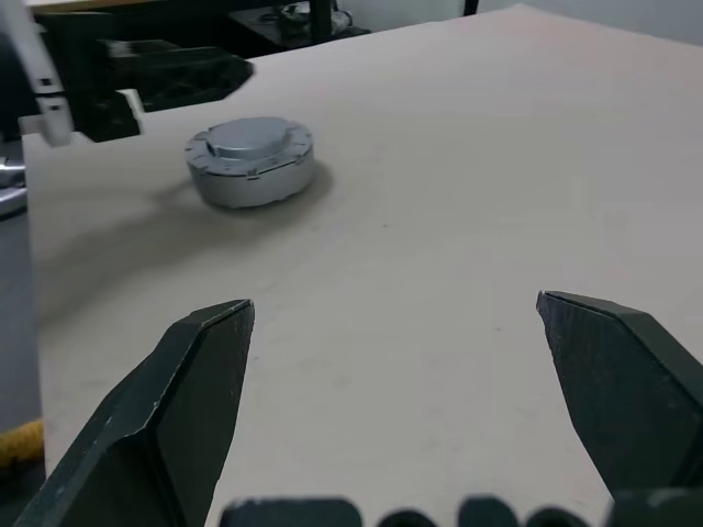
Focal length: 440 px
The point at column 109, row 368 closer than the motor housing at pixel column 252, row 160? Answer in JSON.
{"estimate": true}
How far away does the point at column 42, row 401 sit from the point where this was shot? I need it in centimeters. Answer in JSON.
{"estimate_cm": 19.4}
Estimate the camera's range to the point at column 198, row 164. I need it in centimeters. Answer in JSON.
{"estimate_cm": 28.9}
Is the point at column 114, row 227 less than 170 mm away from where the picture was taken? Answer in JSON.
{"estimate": false}
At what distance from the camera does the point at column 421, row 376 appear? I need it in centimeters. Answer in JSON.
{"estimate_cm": 19.4}
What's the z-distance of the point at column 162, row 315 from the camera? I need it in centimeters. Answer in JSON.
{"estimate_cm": 22.8}
